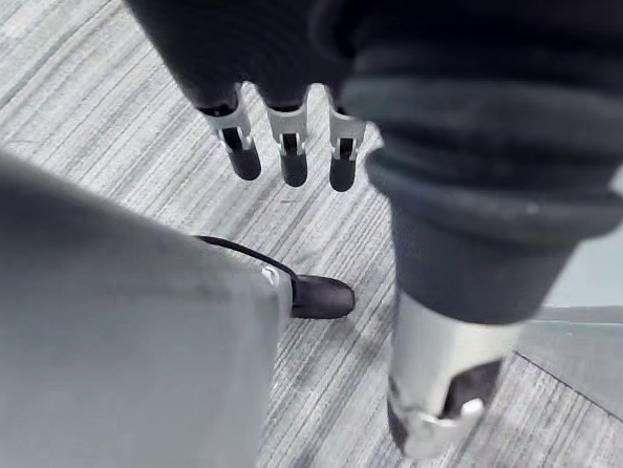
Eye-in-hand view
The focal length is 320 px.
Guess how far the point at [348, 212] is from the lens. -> 55.5 cm
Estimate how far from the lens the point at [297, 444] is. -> 46.8 cm
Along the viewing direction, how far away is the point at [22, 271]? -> 8.4 cm
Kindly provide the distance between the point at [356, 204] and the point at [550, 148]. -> 52.9 cm
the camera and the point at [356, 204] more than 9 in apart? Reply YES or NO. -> YES
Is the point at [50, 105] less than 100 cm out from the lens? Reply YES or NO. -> YES
